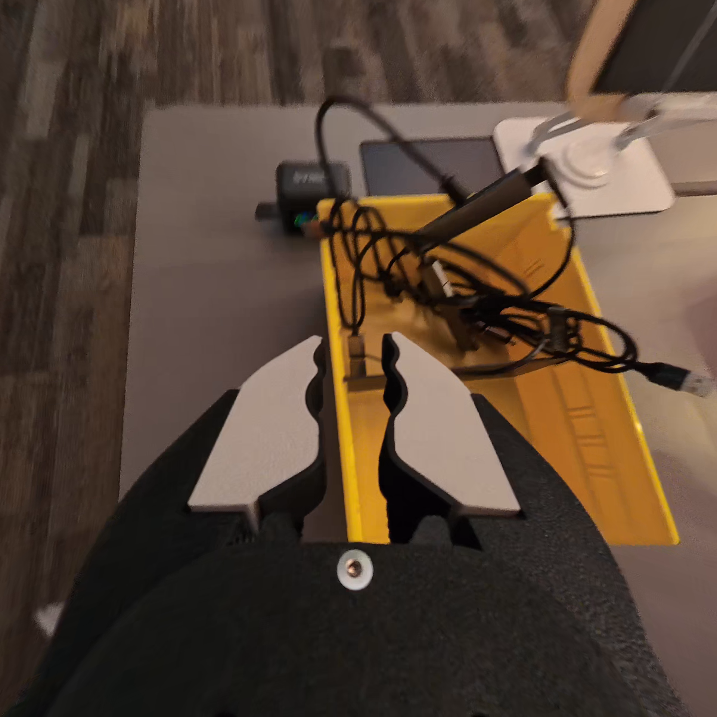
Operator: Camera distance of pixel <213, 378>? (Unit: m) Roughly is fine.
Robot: 0.30
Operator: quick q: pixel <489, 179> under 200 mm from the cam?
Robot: no
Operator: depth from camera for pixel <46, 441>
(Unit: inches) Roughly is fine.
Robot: 37
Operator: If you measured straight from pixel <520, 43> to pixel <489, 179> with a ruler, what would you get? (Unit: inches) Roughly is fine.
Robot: 78
